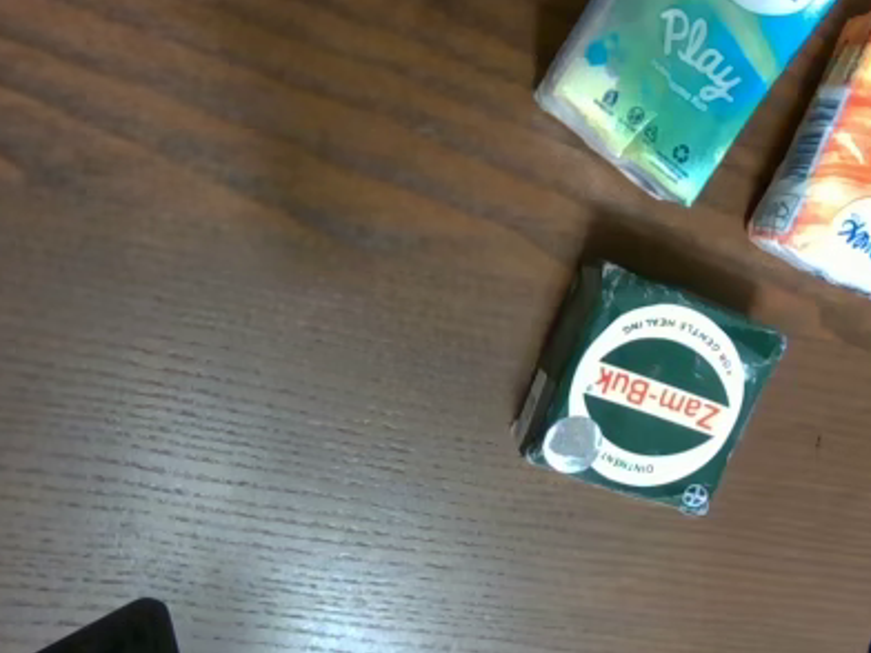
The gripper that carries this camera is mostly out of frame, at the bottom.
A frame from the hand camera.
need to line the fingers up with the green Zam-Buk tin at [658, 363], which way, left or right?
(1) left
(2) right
(2)
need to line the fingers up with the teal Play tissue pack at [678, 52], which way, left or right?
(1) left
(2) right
(2)
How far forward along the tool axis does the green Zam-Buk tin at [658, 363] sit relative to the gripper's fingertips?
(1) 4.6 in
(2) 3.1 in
(1)
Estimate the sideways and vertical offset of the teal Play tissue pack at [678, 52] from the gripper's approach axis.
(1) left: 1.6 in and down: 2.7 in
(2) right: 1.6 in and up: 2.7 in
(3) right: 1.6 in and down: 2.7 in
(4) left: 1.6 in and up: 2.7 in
(2)
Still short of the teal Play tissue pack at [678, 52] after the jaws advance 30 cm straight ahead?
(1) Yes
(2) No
(2)
